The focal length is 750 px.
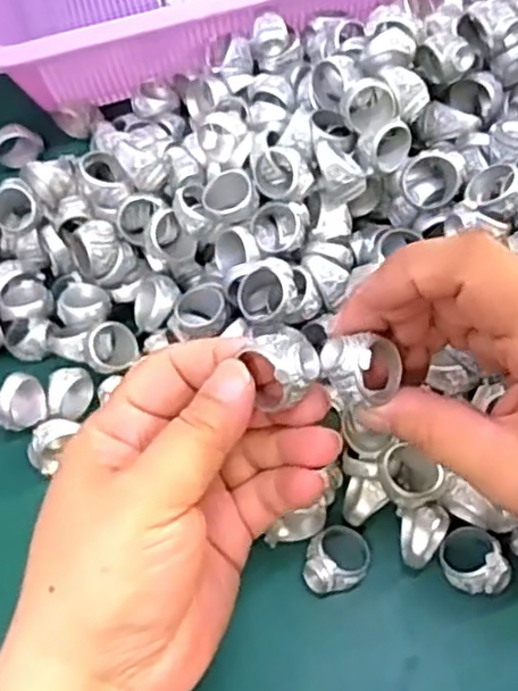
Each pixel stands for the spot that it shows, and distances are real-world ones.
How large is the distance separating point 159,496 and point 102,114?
289 mm

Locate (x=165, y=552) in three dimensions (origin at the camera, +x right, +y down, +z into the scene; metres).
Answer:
(-0.026, 0.058, 0.216)

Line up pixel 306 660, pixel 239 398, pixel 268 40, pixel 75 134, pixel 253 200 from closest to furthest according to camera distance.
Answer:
pixel 239 398, pixel 306 660, pixel 253 200, pixel 268 40, pixel 75 134

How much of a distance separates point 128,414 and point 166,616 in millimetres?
66

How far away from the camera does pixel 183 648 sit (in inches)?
9.21

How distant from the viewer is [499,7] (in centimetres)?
33.0

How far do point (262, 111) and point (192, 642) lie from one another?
23.4 centimetres

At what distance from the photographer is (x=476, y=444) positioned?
0.231m

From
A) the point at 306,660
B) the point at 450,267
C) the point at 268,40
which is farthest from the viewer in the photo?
the point at 268,40

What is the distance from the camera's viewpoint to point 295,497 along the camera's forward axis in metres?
0.251

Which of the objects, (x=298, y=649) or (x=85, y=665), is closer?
(x=85, y=665)

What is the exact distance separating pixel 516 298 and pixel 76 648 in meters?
0.155

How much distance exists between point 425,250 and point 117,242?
189 mm

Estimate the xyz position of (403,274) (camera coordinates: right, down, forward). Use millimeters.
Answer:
(42, -21, 217)

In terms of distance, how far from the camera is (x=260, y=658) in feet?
1.016

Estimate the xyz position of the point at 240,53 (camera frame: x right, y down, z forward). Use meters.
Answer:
(-0.010, -0.155, 0.392)

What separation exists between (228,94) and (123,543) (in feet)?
0.835

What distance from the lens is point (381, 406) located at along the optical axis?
0.248m

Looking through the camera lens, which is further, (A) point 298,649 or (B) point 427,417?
(A) point 298,649

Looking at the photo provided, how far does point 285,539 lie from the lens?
32.2cm

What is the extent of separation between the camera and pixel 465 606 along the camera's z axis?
310 millimetres

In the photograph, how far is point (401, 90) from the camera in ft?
1.079

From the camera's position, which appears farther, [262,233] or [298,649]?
[262,233]
